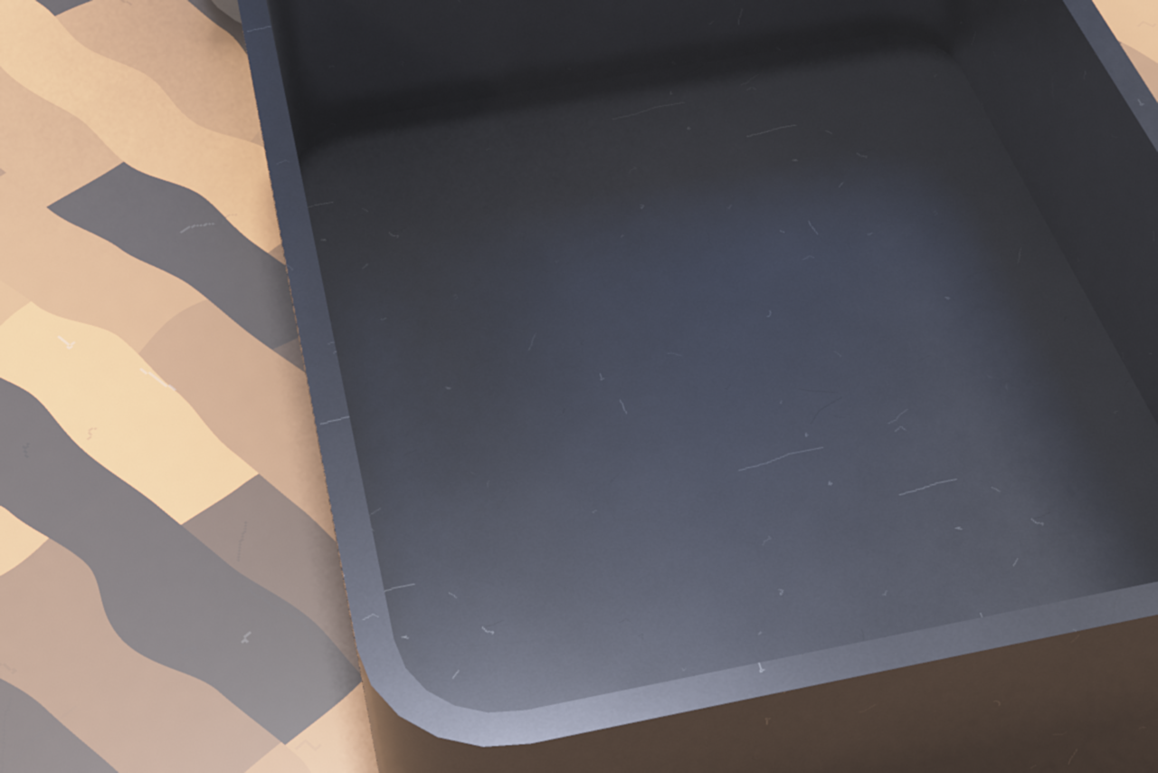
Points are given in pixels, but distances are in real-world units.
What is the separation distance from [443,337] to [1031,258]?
0.564 feet

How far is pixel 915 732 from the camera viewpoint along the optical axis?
0.431m

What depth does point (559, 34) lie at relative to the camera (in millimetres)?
623

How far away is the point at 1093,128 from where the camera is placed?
548 mm

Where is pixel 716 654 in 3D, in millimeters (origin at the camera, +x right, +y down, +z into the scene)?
(34, 66, 494)

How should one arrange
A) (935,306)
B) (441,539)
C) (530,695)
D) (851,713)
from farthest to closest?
(935,306) > (441,539) > (530,695) > (851,713)

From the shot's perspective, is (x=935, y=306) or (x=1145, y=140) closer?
(x=1145, y=140)

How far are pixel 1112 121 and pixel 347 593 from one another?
0.814 feet

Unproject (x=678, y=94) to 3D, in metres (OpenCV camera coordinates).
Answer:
(0.032, -0.092, 0.634)

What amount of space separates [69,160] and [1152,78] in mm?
342

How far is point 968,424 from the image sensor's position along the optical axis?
542 millimetres

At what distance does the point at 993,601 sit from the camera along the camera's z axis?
504 mm

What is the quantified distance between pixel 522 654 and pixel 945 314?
0.537 feet

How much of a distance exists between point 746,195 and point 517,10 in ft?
0.295

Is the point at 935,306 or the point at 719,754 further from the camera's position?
the point at 935,306

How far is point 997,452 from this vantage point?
53.5cm

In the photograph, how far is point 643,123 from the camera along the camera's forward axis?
62.5 centimetres

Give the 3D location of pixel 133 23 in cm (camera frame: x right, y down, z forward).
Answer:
(-14.8, -12.1, 66.8)

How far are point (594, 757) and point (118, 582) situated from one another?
16.4 cm

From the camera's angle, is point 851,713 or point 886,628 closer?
point 851,713

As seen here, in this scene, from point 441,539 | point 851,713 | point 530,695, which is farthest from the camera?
point 441,539

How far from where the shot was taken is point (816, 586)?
507 mm

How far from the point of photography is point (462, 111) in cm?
63.0
